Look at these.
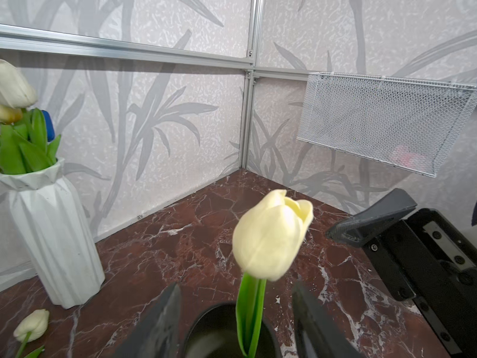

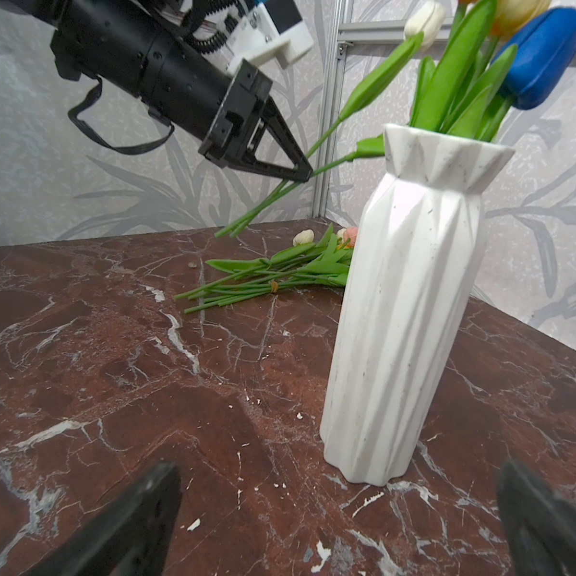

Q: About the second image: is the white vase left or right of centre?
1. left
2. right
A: 2
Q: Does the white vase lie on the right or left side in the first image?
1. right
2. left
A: 2
